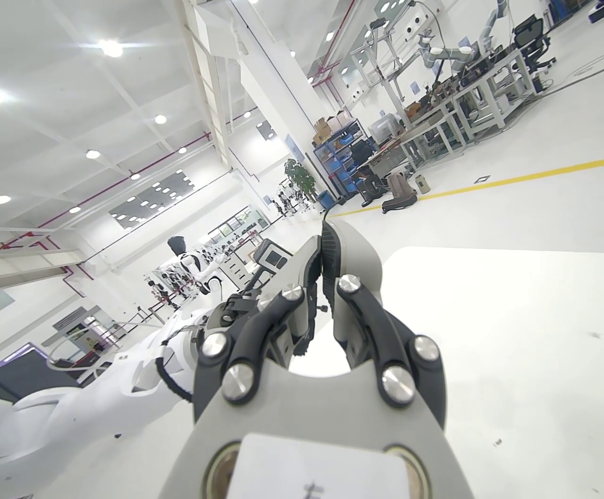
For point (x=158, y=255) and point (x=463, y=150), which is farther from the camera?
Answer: Point (x=158, y=255).
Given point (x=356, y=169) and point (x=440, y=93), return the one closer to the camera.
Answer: Point (x=440, y=93).
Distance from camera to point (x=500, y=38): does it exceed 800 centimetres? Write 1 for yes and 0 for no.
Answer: 0
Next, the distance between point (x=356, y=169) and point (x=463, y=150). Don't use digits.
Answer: One hundred eighty-four centimetres.
